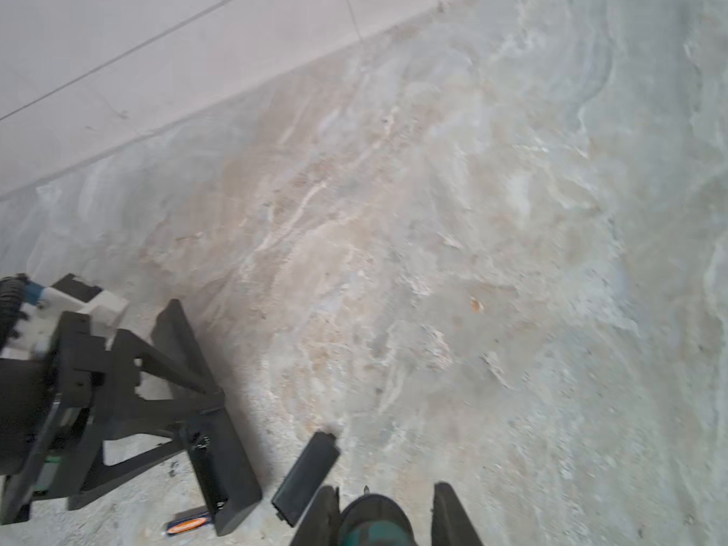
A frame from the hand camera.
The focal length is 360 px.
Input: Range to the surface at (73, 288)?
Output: 276mm
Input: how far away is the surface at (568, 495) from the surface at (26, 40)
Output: 650mm
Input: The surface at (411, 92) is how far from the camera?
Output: 356mm
